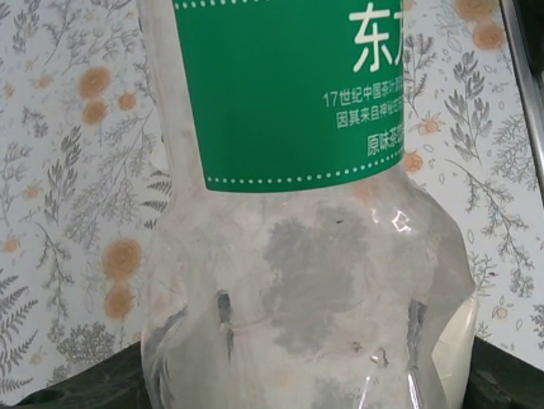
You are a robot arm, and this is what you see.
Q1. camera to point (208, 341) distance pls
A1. Approximately 77 millimeters.

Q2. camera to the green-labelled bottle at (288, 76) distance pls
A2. Approximately 65 millimeters.

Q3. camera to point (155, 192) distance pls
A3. Approximately 491 millimeters.

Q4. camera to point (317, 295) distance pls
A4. Approximately 74 millimeters.

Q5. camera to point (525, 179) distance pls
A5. Approximately 389 millimeters.

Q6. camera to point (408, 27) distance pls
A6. Approximately 479 millimeters.

